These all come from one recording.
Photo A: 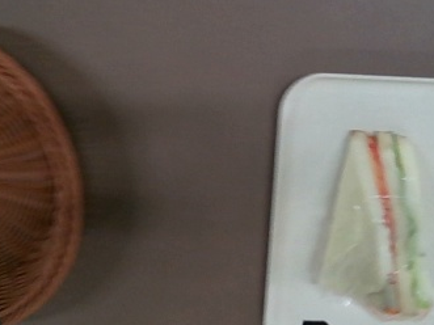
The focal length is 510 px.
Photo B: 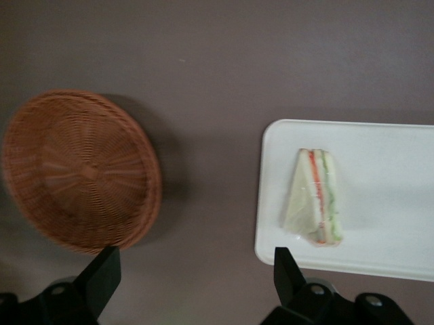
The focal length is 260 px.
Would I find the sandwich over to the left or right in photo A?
right
